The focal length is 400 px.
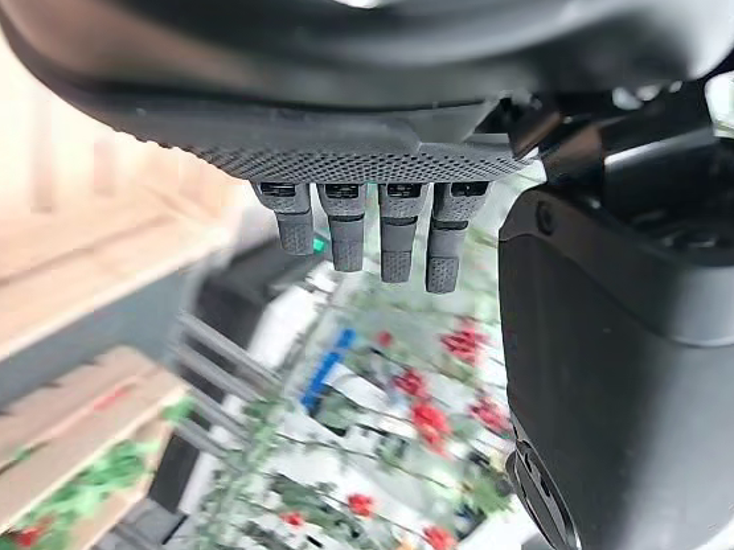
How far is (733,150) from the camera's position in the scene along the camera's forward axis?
56 millimetres

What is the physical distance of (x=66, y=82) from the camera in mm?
59

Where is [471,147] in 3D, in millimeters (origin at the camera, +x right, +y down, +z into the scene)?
(20, -24, 79)

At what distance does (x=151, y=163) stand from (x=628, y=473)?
53.6 cm

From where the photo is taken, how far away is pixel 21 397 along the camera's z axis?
55.6cm

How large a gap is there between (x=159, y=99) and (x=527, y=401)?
8.8 centimetres

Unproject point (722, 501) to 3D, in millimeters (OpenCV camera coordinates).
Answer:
(61, 39, 65)

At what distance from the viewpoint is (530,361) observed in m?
0.083

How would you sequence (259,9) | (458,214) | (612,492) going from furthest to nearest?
(458,214) → (612,492) → (259,9)

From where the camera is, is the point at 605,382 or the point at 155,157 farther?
the point at 155,157

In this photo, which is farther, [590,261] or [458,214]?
[458,214]

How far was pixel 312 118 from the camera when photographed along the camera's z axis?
0.202 feet

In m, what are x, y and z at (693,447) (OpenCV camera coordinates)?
(0.051, 0.027, 0.061)

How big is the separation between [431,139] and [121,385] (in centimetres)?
77.6

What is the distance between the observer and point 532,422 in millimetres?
87

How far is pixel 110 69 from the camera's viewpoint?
56mm

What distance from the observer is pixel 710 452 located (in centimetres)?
6.2

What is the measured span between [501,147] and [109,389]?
2.500 ft

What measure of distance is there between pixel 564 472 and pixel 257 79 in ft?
0.298

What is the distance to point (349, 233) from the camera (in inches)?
6.99

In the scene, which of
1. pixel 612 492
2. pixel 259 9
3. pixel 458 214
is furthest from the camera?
pixel 458 214
